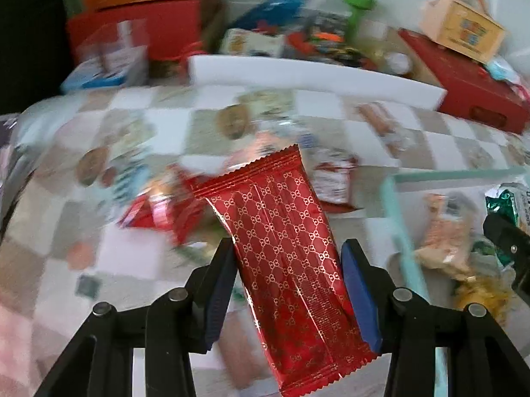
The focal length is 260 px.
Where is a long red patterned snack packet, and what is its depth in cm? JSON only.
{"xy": [265, 203], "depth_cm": 12.0}
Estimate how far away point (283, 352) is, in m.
0.096
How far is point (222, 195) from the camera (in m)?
0.119
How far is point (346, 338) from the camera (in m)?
0.100
